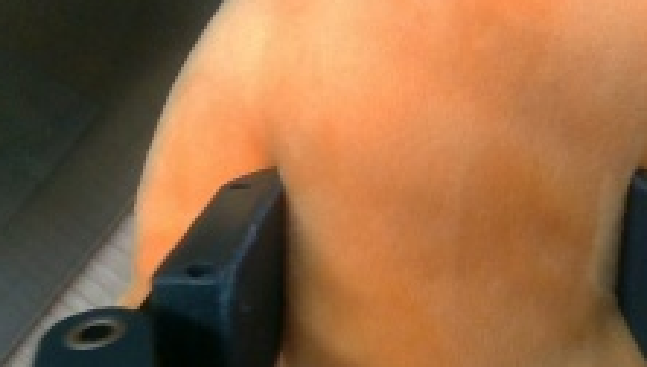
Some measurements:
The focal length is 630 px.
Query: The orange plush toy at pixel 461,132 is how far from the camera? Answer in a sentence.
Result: The orange plush toy at pixel 461,132 sits about 8.7 cm away.
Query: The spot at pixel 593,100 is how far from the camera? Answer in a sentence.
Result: The spot at pixel 593,100 sits about 8.7 cm away.
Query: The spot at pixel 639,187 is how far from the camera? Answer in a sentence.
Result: The spot at pixel 639,187 sits about 8.5 cm away.
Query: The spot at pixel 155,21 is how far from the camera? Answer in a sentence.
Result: The spot at pixel 155,21 sits about 22.7 cm away.
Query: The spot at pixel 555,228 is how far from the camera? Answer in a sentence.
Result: The spot at pixel 555,228 sits about 8.7 cm away.
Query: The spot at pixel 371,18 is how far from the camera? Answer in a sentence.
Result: The spot at pixel 371,18 sits about 9.2 cm away.
